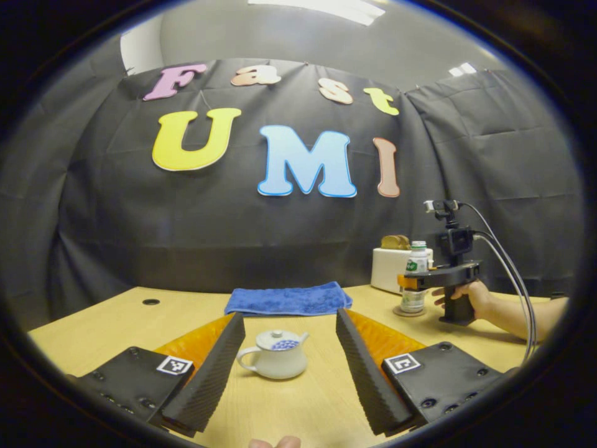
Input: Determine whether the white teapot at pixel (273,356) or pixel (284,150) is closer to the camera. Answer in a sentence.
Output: Pretty sure it's the white teapot at pixel (273,356).
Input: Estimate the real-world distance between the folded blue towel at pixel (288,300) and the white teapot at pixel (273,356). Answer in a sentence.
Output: The distance is about 32.0cm.
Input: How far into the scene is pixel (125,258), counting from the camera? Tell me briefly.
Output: Approximately 53.2cm.
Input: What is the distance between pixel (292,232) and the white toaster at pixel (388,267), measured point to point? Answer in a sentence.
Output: They're about 37.0cm apart.
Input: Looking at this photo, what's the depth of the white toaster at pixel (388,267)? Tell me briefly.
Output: Roughly 63.8cm from the viewpoint.
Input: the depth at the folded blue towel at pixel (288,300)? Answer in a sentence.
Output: The depth is 52.3cm.
